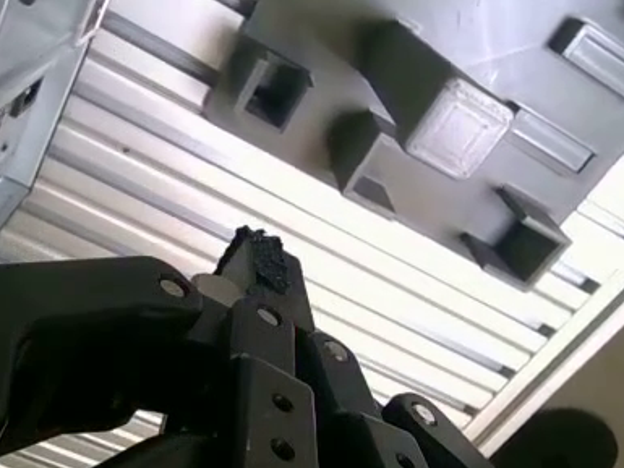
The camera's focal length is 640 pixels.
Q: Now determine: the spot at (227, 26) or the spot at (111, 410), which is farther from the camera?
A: the spot at (227, 26)
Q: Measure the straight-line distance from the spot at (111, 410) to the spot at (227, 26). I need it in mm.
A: 272 millimeters
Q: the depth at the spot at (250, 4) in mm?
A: 332 millimeters
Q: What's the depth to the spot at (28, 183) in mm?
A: 350 millimeters
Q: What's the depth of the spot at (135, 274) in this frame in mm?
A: 103 millimeters
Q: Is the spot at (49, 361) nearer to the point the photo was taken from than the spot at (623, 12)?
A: yes
